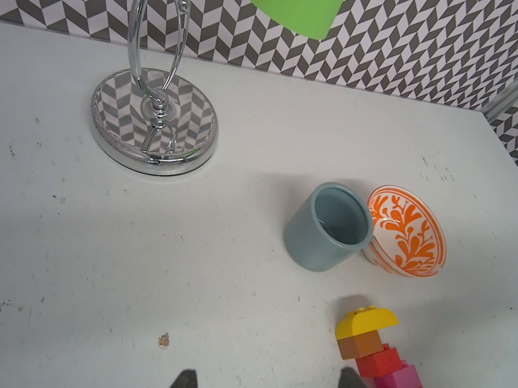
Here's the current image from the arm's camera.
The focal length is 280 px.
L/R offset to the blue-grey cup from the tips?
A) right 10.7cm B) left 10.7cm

A

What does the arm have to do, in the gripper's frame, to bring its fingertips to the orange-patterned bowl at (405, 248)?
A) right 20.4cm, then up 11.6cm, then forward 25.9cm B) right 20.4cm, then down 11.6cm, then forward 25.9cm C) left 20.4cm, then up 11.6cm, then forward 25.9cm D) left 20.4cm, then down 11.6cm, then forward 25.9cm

B

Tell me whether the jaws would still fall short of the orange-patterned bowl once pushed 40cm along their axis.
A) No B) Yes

A

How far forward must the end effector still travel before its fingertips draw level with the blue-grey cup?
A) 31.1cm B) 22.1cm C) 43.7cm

B

